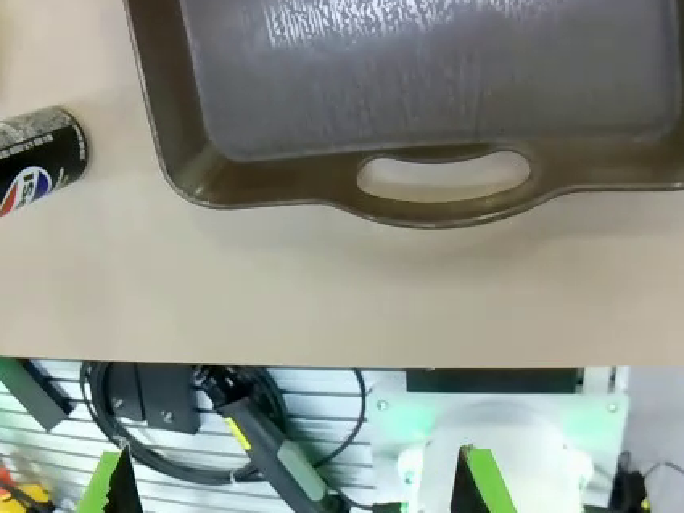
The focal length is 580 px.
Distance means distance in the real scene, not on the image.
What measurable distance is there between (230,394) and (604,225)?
374mm

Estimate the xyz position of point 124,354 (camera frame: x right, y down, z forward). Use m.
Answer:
(-0.157, 0.070, 0.398)

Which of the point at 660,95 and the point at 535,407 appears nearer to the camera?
the point at 660,95

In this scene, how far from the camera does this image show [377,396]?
21.05 inches

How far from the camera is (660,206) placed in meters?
0.28

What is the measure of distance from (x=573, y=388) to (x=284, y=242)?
0.995 feet

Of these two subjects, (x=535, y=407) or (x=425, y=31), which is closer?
(x=425, y=31)

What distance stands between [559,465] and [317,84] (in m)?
0.38

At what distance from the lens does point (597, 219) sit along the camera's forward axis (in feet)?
0.95

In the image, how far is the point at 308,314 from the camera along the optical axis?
1.152 feet

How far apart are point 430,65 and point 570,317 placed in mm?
158

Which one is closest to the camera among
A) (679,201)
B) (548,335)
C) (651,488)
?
(679,201)

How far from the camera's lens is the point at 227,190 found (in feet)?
1.01

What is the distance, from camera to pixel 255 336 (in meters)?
0.37

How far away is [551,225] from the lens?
0.979 feet

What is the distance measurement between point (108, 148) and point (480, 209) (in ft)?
0.73

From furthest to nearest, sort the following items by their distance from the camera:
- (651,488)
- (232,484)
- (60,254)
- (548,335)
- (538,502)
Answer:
(651,488) > (232,484) > (538,502) > (60,254) > (548,335)

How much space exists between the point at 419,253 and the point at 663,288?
5.62 inches

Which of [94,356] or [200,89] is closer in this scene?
[200,89]

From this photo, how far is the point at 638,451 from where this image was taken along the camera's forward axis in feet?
4.42

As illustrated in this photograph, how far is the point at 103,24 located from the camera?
304 millimetres

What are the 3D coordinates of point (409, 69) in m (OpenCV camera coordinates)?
(0.035, -0.093, 0.280)

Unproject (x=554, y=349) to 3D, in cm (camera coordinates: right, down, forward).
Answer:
(12.5, 5.2, 32.4)
